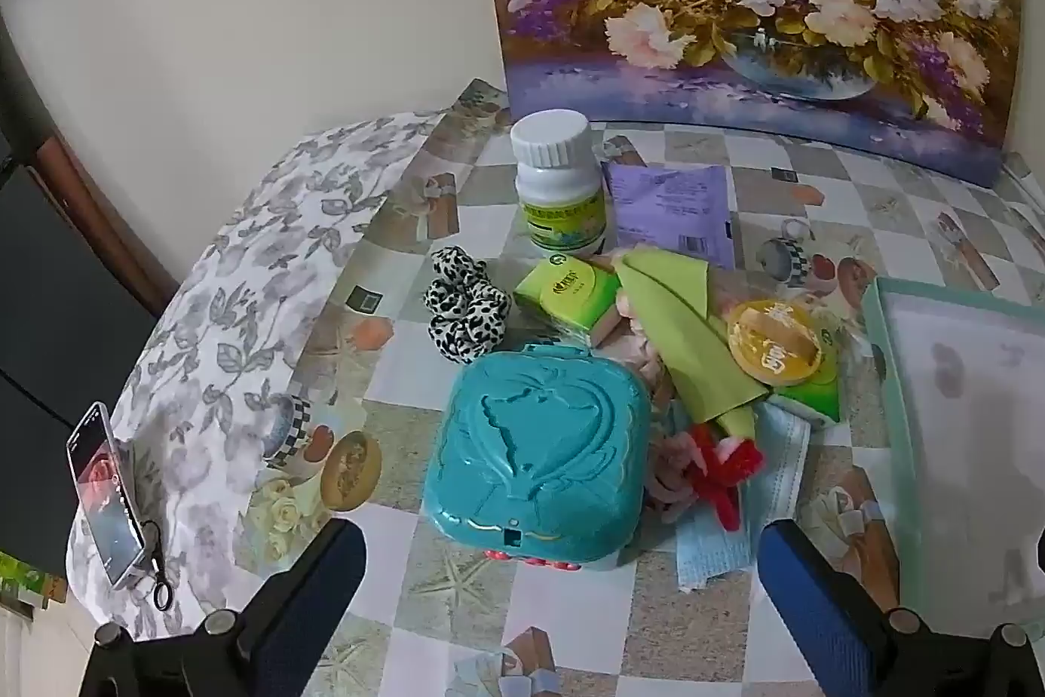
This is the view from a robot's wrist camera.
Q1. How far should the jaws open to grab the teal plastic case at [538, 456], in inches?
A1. 3.2 in

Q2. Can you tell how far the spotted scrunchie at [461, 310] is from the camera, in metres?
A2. 0.292 m

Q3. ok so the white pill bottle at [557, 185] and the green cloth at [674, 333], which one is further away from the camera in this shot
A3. the white pill bottle

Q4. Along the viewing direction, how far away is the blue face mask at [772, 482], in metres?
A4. 0.214 m

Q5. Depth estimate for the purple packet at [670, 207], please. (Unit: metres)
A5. 0.257 m

